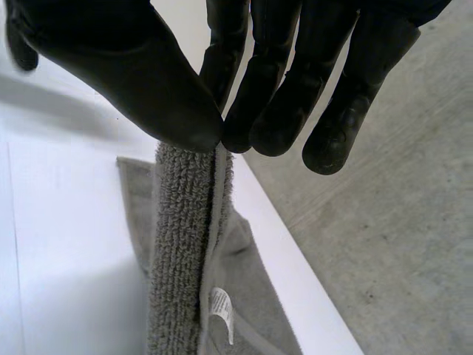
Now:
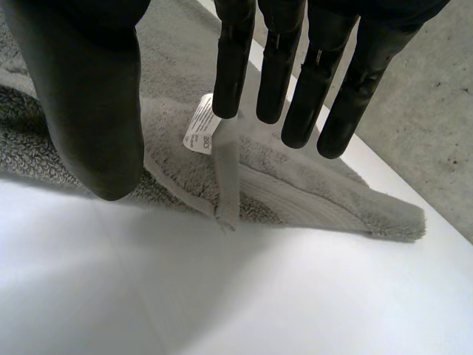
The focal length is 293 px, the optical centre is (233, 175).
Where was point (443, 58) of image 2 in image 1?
[372, 206]
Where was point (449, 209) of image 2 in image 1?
[363, 336]
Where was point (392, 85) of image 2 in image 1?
[333, 215]
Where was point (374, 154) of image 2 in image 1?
[310, 271]
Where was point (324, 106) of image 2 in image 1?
[278, 216]
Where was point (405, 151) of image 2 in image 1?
[335, 275]
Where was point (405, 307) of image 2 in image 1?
out of view
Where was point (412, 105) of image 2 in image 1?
[345, 237]
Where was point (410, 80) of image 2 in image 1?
[346, 216]
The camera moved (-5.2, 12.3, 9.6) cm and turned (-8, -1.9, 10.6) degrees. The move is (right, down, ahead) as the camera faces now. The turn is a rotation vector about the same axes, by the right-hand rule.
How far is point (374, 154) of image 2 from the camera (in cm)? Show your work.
Same point in image 1: (310, 271)
Lens distortion: small
Without the rotation = (310, 271) rotated by (8, 1.9, -10.6) degrees = (330, 212)
Shift in y = 212 - 154 = 58 px
Pixels from centre = 212 - 175 = 37 px
Depth = (focal length * move down - pixels from centre * move ahead) / shift = (293 * 12.3 - 37 * 9.6) / 58 = (3603.9 - 355.2) / 58 = 3248.7 / 58 = 56.0 cm
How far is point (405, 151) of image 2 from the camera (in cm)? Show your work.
Same point in image 1: (335, 275)
Lens distortion: small
Without the rotation = (335, 275) rotated by (8, 1.9, -10.6) degrees = (355, 212)
Shift in y = 212 - 151 = 61 px
Pixels from centre = 212 - 175 = 37 px
Depth = (focal length * move down - pixels from centre * move ahead) / shift = (293 * 12.3 - 37 * 9.6) / 61 = (3603.9 - 355.2) / 61 = 3248.7 / 61 = 53.3 cm
